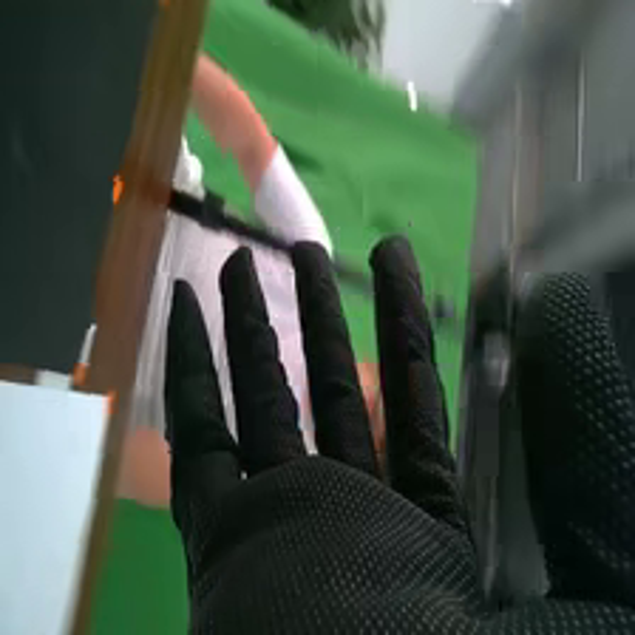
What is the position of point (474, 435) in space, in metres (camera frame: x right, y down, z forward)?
(1.750, 0.765, 3.617)

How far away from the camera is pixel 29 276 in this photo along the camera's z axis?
243 millimetres

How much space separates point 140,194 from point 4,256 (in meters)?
0.19

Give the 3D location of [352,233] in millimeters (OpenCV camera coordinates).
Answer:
(164, -233, 1628)

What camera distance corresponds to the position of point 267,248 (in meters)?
0.53

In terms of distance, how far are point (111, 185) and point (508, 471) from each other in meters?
3.83

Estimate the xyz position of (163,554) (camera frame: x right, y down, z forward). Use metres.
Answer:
(-0.502, 0.429, 1.013)

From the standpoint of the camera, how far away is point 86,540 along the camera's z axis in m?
0.35

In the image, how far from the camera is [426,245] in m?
1.73

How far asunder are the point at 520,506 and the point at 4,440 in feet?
12.63

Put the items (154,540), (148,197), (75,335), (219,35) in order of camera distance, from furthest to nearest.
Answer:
(219,35) → (154,540) → (148,197) → (75,335)

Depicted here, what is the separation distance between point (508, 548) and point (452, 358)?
2186 mm

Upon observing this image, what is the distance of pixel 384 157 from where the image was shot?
1.72 metres

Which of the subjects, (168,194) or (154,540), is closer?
(168,194)

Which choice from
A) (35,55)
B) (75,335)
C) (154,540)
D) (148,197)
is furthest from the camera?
(154,540)

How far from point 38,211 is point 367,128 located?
5.316 feet

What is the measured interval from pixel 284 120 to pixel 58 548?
4.843 ft

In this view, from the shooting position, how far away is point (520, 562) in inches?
123.78

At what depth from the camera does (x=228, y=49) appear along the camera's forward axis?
1.57 m

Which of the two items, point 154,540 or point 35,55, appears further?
point 154,540

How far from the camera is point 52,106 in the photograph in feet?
0.80

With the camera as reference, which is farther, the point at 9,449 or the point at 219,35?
the point at 219,35

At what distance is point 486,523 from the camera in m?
3.43
